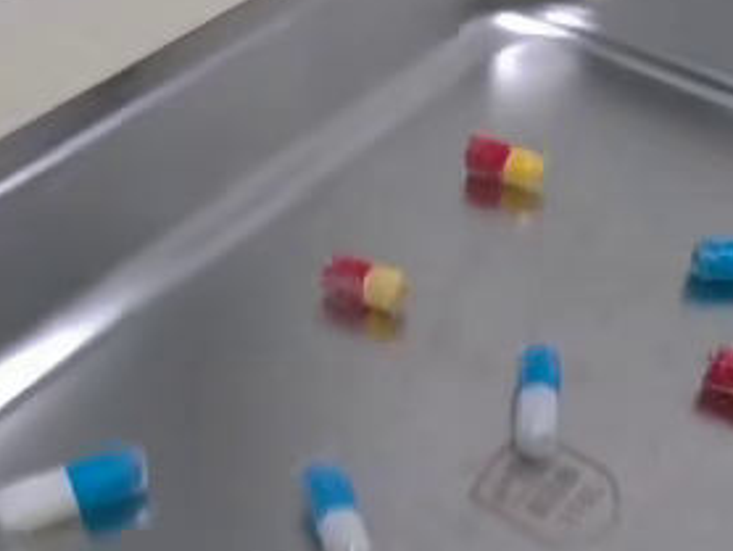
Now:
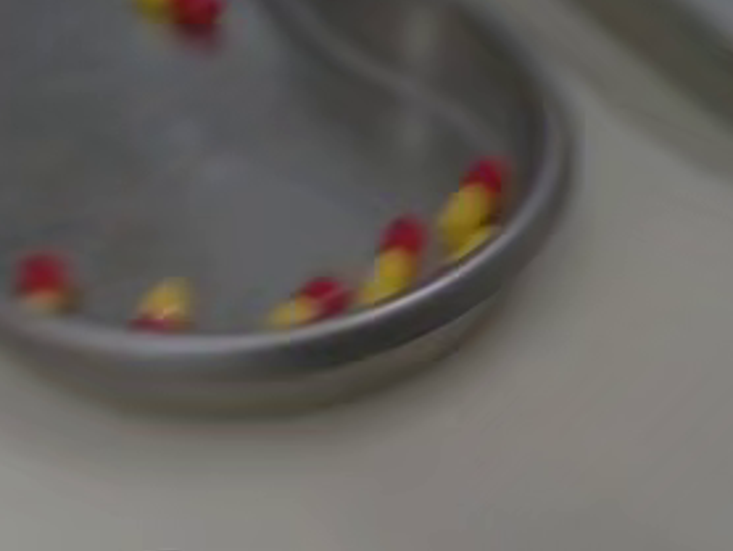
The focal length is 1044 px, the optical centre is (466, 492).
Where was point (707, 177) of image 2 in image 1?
out of view
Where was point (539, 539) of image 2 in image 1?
out of view
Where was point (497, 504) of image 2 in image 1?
out of view
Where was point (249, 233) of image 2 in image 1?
out of view
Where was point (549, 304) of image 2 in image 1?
out of view
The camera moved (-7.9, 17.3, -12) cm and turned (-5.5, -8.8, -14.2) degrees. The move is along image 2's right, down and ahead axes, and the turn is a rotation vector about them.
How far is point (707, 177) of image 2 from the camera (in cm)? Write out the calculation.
Match in image 1: out of view, so can't triangulate
Estimated depth: about 20.2 cm
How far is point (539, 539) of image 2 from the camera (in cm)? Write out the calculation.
Match in image 1: out of view, so can't triangulate
Estimated depth: about 16.0 cm
